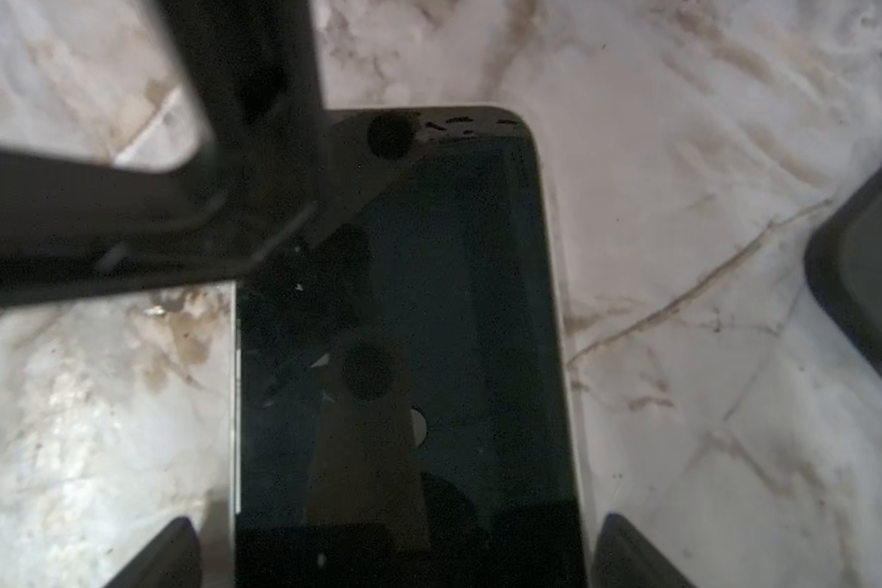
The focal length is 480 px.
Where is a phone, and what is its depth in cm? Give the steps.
Location: (410, 581)
Endpoints: (238, 402), (564, 402)
Span in pixels = 564 - 238 = 326 px
Physical span ~ 6.8 cm
Depth = focal length * physical span / span in pixels = 480 * 6.8 / 326 = 10.0 cm
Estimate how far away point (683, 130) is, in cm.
12.8
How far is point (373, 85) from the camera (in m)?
0.124
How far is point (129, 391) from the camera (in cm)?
10.4
